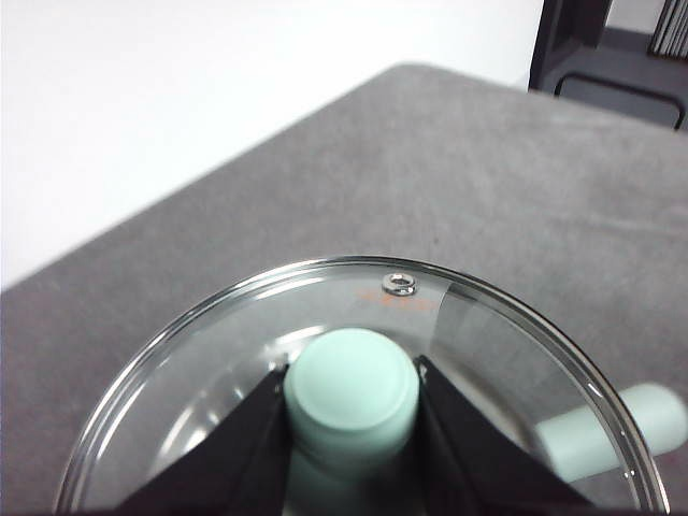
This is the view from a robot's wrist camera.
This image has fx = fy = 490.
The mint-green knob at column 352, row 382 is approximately 2.6 cm in width.
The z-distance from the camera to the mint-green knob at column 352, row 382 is 10.4 cm.
